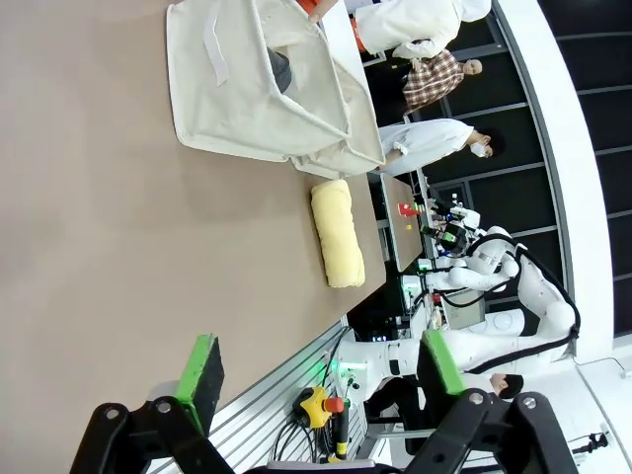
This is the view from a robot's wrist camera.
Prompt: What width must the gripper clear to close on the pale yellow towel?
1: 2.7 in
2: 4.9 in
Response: 1: 2.7 in

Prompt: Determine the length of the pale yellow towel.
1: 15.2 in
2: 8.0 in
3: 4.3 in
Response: 2: 8.0 in

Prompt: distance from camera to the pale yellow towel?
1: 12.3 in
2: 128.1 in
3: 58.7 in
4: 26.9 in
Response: 4: 26.9 in

